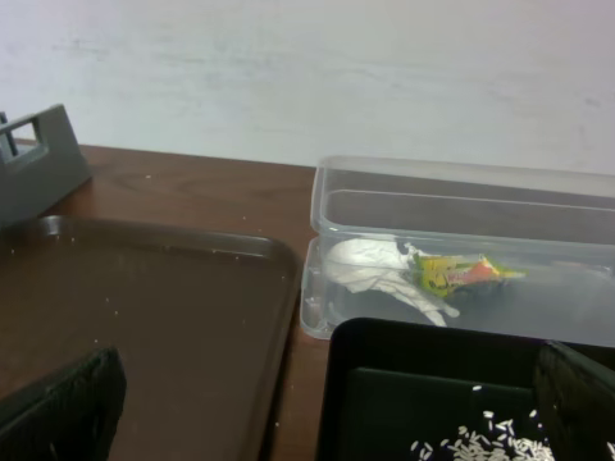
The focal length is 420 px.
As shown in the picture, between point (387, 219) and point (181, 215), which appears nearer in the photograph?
point (387, 219)

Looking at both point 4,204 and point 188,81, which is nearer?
point 4,204

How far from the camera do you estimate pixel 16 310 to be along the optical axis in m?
0.338

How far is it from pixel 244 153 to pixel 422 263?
0.398 m

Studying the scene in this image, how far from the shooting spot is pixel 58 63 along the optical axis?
591 millimetres

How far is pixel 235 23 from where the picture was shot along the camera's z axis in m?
0.533

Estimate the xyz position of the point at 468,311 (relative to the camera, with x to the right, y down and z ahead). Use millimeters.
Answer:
(124, 63, 317)

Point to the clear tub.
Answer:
(505, 258)

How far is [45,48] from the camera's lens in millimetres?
583

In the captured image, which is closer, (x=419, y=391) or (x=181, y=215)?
(x=419, y=391)

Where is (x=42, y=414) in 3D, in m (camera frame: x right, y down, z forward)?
(-0.045, 0.031, 0.071)

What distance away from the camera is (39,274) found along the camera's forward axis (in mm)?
377

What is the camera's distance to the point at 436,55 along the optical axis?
0.521 m

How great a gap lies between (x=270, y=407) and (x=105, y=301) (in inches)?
6.86

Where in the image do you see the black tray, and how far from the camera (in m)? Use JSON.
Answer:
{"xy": [426, 372], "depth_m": 0.298}

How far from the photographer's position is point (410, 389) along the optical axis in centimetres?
28.8

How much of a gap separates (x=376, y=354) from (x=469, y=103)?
15.52 inches

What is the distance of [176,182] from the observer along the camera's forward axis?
0.554 m

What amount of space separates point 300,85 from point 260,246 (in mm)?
257
